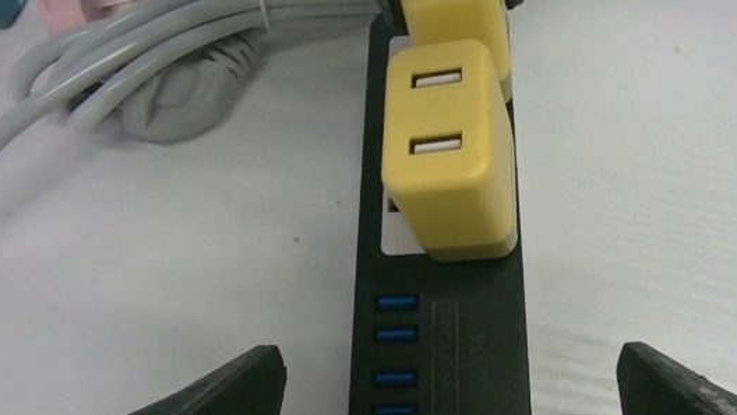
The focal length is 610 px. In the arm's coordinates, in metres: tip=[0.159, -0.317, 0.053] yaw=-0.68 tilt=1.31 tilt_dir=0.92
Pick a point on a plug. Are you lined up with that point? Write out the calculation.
Plug: at (447, 122)
Where the gripper would land if lowered vertically: (457, 371)
Gap right in the picture ≈ 0.004 m
Gap up in the picture ≈ 0.044 m
Picture right, in the arm's axes = (cos(yaw), sin(yaw)) = (cos(-0.68), sin(-0.68)) = (0.778, -0.629)
Picture up, in the arm's axes = (-sin(yaw), cos(yaw)) = (0.629, 0.778)
Move = gap right × picture right + gap up × picture up = 0.004 × (0.778, -0.629) + 0.044 × (0.629, 0.778) = (0.031, 0.032) m
New position = tip + move = (0.159, -0.317) + (0.031, 0.032) = (0.190, -0.285) m
Distance to move = √(0.031² + 0.032²) = 0.045 m
Lined up (within 0.02 m)? 0.045 ≥ 0.02, so no
